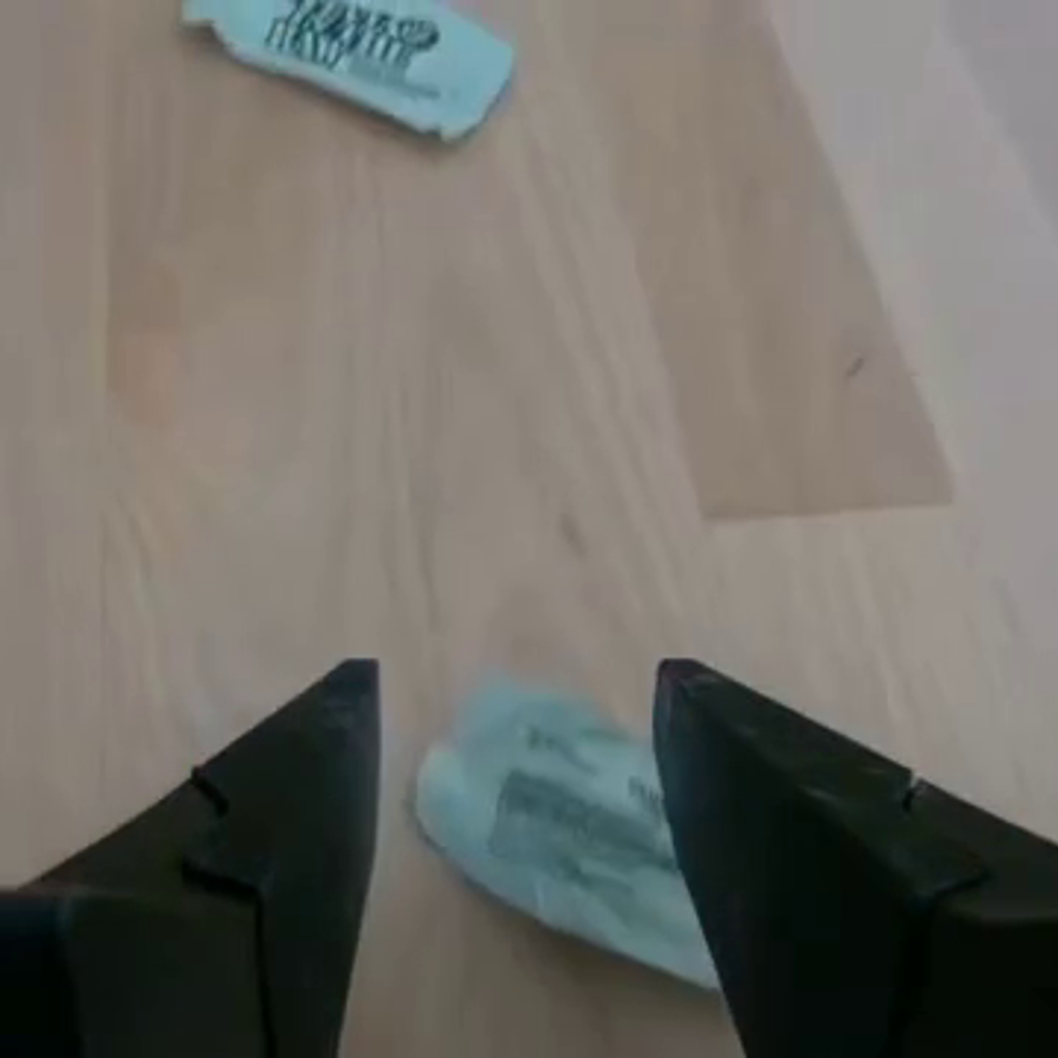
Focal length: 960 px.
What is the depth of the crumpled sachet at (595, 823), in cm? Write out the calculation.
Physical span ≈ 2.9 cm
Endpoints: (547, 921), (639, 737)
Apparent span = sqrt((639 - 547)^2 + (921 - 737)^2) = 206 px
Depth = focal length * physical span / apparent span = 960 * 2.9 / 206 = 13.5 cm
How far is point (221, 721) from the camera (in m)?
0.131
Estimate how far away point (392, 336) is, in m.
0.161
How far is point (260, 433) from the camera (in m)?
0.150
